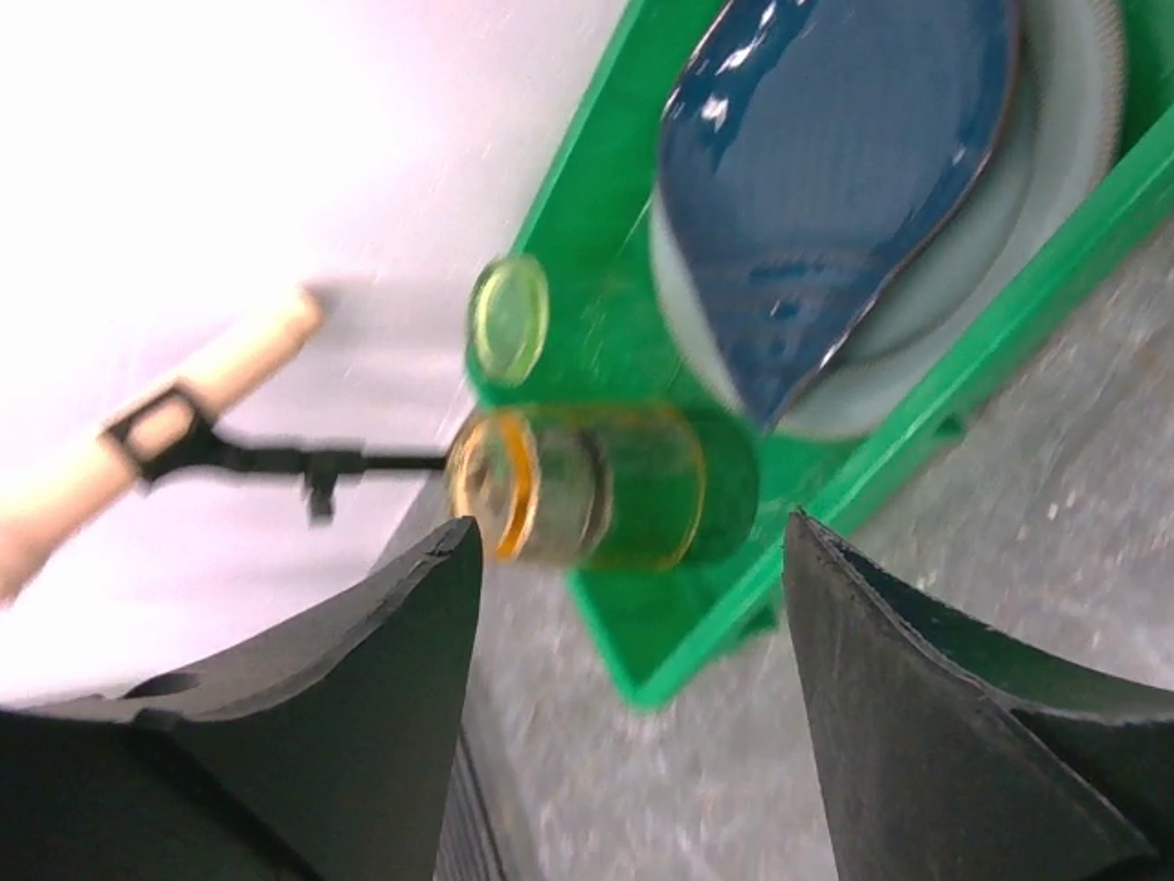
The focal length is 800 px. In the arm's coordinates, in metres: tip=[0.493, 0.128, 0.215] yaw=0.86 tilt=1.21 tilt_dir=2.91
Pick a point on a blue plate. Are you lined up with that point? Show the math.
Blue plate: pixel (839, 101)
Going straight down, the gripper lands at: (1075, 521)
Gap right in the picture ~ -0.060 m
Gap up in the picture ~ 0.163 m
Picture right, in the arm's axes = (cos(yaw), sin(yaw)) = (cos(0.86), sin(0.86)) = (0.652, 0.758)
Picture up, in the arm's axes = (-sin(yaw), cos(yaw)) = (-0.758, 0.652)
Move = gap right * picture right + gap up * picture up = -0.060 * (0.652, 0.758) + 0.163 * (-0.758, 0.652) = (-0.163, 0.061) m
Goal = tip + move = (0.493, 0.128) + (-0.163, 0.061) = (0.330, 0.189) m
Length of the move = sqrt((-0.163)**2 + 0.061**2) = 0.174 m
Lined up (within 0.02 m)? 0.174 >= 0.02, so no
